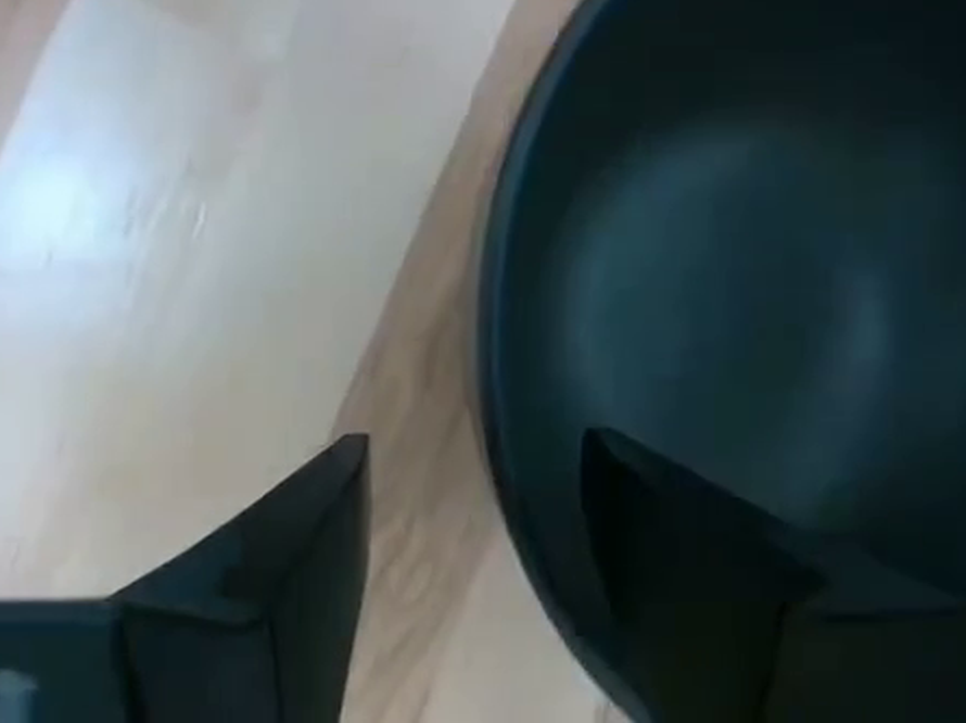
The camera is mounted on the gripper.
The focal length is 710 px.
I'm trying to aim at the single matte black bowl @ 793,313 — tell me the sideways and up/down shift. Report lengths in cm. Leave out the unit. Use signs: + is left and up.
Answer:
(-7.4, 0.9)
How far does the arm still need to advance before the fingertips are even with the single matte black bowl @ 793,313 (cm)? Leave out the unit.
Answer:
4.9
